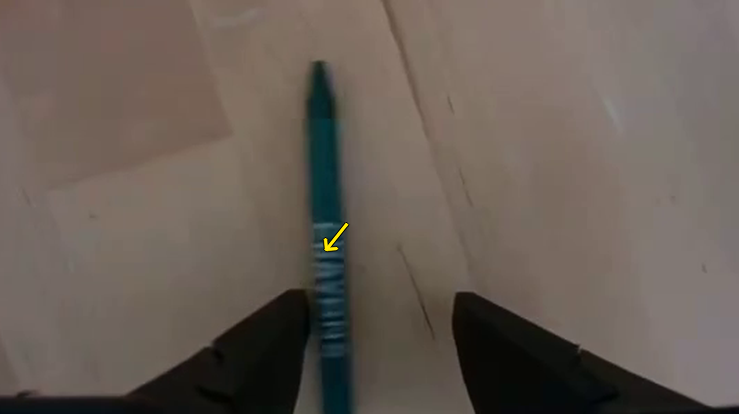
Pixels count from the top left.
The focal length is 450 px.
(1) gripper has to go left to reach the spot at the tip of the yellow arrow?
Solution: Yes
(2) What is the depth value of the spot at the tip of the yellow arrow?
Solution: Approximately 0.102 meters
